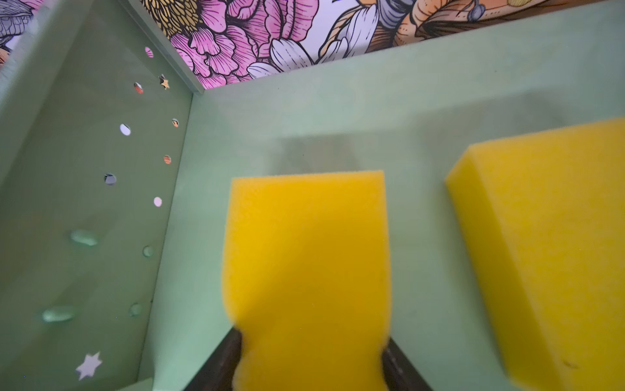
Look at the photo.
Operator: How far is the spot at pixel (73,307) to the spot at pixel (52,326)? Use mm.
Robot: 8 mm.
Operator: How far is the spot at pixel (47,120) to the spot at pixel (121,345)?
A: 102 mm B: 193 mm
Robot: A: 102 mm
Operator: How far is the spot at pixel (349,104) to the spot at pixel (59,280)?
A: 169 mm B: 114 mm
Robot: A: 169 mm
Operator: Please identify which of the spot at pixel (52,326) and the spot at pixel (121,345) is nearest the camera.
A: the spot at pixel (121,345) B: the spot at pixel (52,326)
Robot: B: the spot at pixel (52,326)
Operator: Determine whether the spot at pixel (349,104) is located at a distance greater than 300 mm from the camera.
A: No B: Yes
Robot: A: No
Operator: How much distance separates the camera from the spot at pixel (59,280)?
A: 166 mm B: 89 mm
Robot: B: 89 mm
